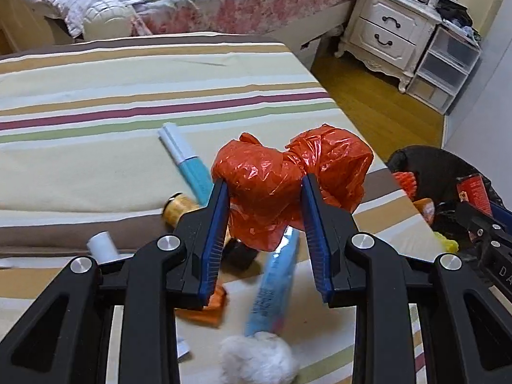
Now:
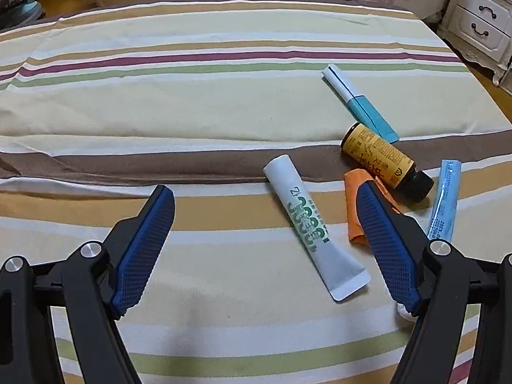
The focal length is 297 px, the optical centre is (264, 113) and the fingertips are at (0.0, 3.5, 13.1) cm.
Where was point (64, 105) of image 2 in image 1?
out of view
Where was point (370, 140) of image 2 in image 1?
[183, 212]
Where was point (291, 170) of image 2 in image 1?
[109, 245]
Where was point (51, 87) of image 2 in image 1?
out of view
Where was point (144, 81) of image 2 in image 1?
[3, 150]
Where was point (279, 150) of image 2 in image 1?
[106, 222]
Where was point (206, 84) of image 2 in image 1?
[52, 152]
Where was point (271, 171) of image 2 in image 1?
[93, 247]
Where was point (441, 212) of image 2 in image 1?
[270, 280]
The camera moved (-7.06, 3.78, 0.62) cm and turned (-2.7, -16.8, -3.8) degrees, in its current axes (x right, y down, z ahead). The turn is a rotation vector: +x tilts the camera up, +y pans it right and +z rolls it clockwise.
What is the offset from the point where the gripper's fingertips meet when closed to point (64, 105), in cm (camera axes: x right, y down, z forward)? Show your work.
Same point in image 1: out of view, so can't triangulate
Depth ≈ 21.9 cm
Right of the camera ≈ -17.7 cm
Down from the camera ≈ -0.7 cm
Offset = (right, down, depth) - fingertips = (-17.7, -0.7, 21.9) - (0.0, 3.5, 13.1) = (-17.7, -4.2, 8.8) cm
Is that point where the fingertips would close? no
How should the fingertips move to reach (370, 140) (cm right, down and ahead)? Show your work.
Same point in image 1: (183, 212)
Lens distortion: too large to triangulate
Depth ≈ 18.9 cm
Right of the camera ≈ 7.1 cm
Down from the camera ≈ 1.8 cm
Offset = (right, down, depth) - fingertips = (7.1, 1.8, 18.9) - (0.0, 3.5, 13.1) = (7.1, -1.7, 5.8) cm
Is that point where the fingertips would close? no
